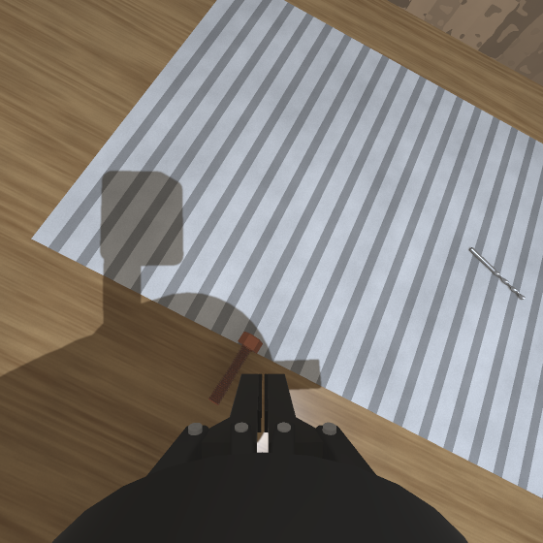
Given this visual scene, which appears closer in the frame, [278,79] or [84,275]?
[84,275]

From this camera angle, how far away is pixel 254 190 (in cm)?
24.0

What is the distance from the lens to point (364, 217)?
9.84 inches

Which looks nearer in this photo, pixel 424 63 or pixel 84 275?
pixel 84 275

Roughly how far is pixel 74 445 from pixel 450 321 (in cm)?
25.5

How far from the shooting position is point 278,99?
263 mm

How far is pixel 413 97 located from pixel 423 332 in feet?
0.66

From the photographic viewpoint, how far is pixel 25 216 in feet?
0.69

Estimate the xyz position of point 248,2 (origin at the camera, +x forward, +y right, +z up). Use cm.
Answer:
(28.2, -2.0, 23.0)

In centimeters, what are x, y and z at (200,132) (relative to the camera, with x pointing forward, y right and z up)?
(24.4, -5.3, 10.3)

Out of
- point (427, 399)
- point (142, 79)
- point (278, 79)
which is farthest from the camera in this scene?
point (278, 79)

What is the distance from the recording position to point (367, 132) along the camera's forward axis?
0.27 meters

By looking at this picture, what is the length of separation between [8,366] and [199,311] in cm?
11.0

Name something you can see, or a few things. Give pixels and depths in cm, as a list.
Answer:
- bolt [236,366]: 20.0 cm

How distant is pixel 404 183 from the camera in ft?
0.86

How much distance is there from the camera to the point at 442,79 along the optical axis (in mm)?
298

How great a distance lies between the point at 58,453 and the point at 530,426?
304 millimetres

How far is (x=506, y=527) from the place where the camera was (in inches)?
8.36
